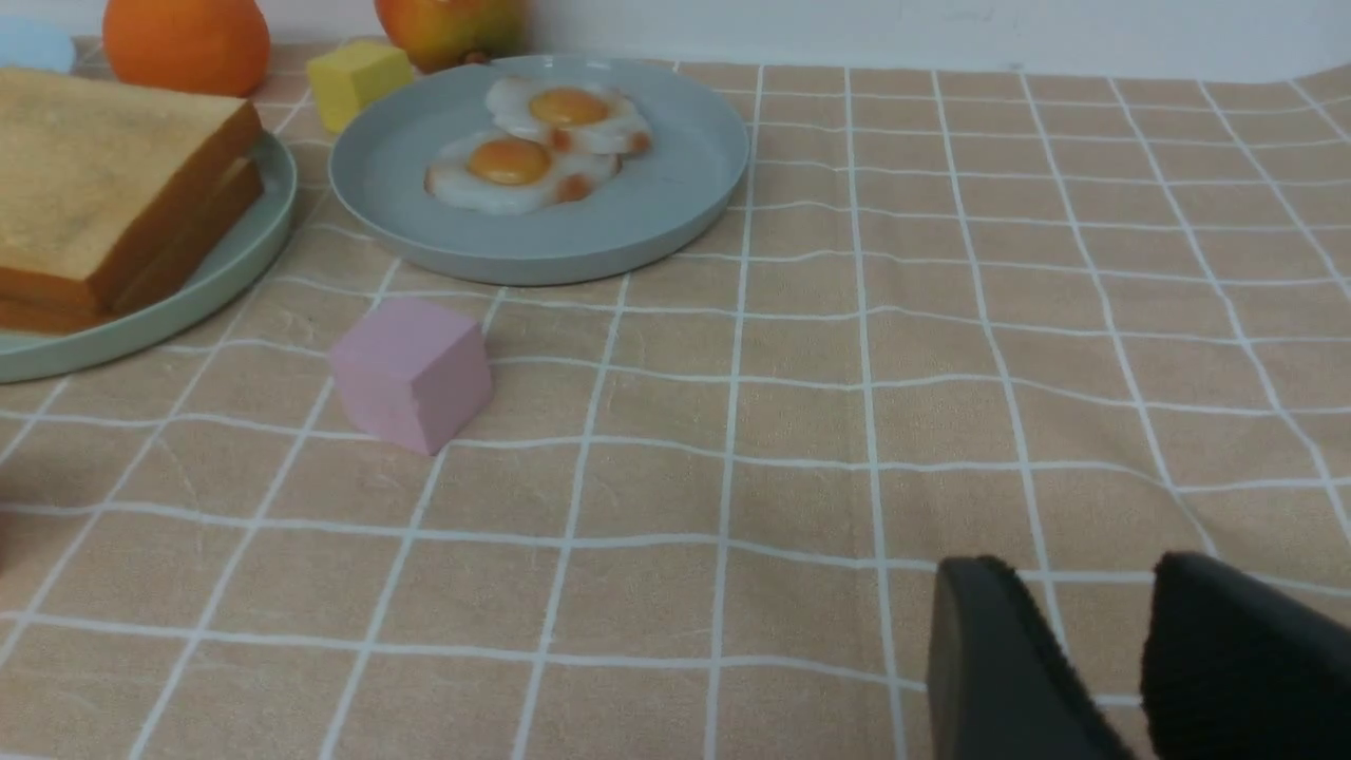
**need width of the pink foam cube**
53 mm.

